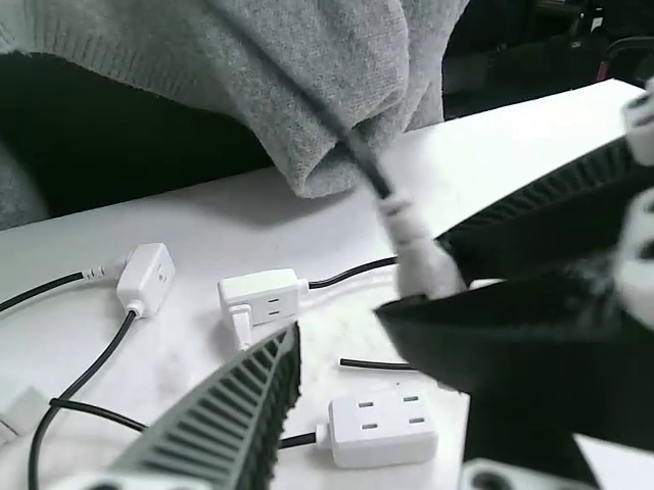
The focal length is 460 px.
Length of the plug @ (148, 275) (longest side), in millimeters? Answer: 44 millimeters.
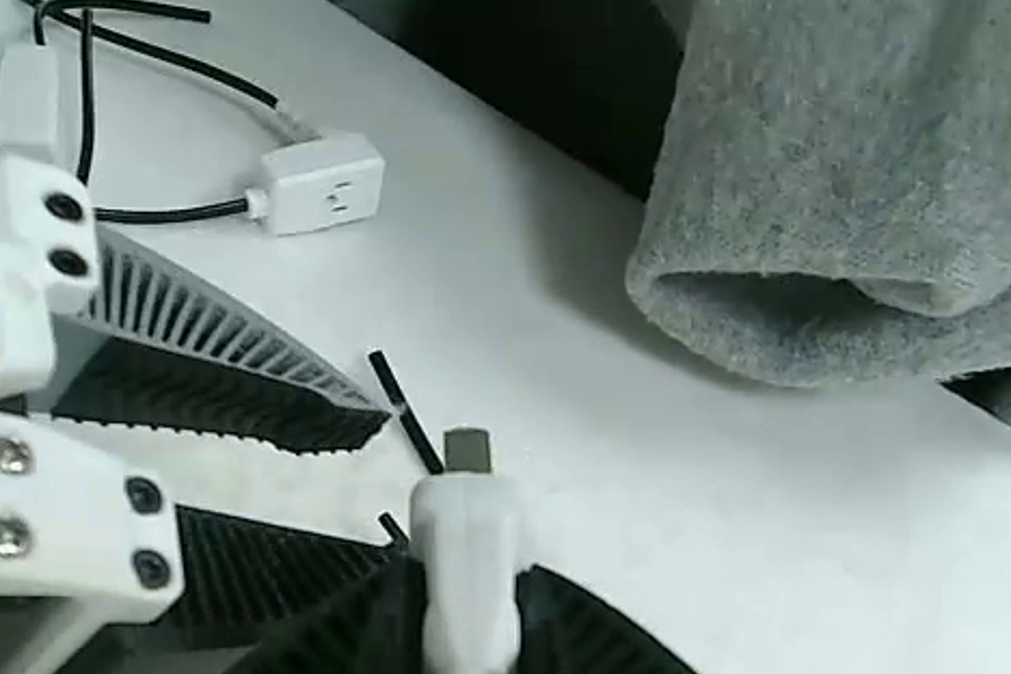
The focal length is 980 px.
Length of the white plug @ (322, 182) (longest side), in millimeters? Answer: 57 millimeters.
